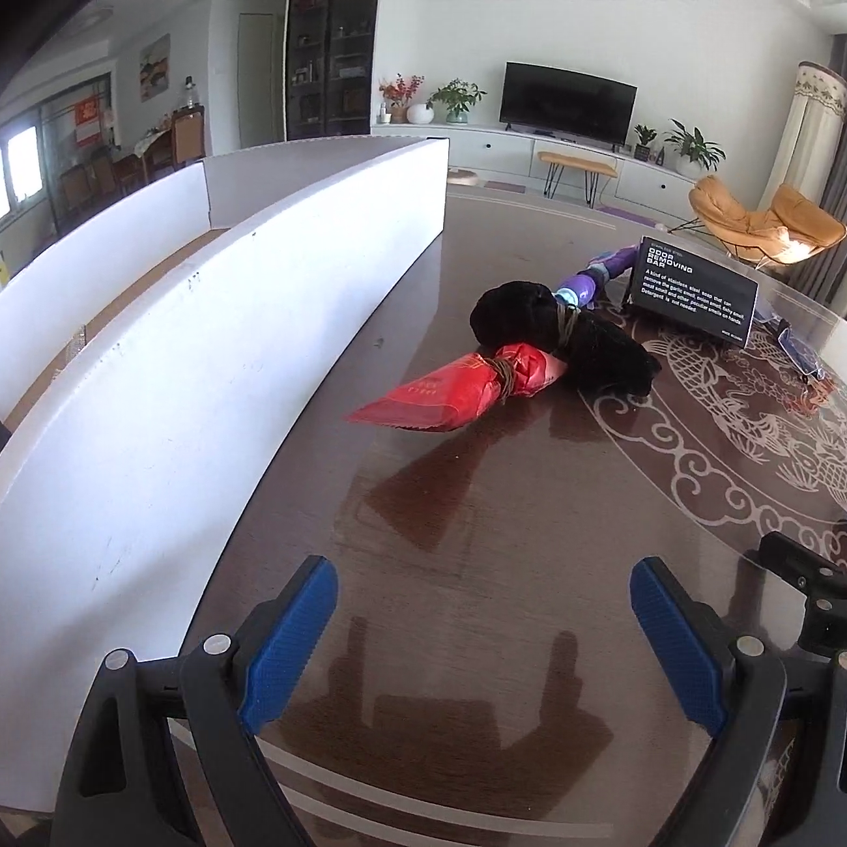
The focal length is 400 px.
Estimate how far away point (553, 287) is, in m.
0.304
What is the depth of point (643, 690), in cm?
12.4
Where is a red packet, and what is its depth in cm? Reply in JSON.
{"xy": [448, 398], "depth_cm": 15.9}
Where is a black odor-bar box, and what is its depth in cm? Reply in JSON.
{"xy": [676, 283], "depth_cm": 25.4}
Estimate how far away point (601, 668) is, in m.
0.130
